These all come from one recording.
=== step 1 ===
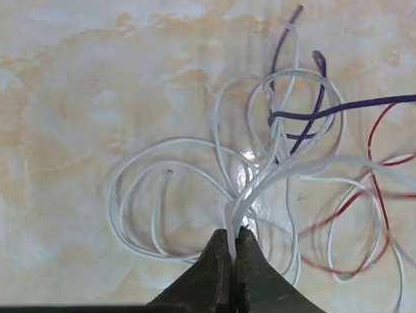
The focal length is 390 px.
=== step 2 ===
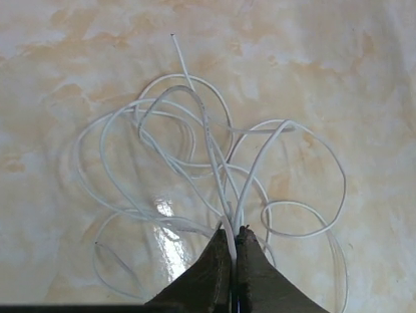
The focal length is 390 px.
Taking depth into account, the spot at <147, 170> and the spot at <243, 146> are 6.5 centimeters apart.
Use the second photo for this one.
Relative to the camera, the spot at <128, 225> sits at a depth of 20.1 centimeters.
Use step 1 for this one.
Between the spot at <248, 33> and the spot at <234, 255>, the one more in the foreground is the spot at <234, 255>.
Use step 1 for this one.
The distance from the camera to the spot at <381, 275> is 20.8 centimeters.
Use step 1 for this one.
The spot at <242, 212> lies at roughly 18.3 centimeters from the camera.
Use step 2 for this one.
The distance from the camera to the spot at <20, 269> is 17.5 centimeters.
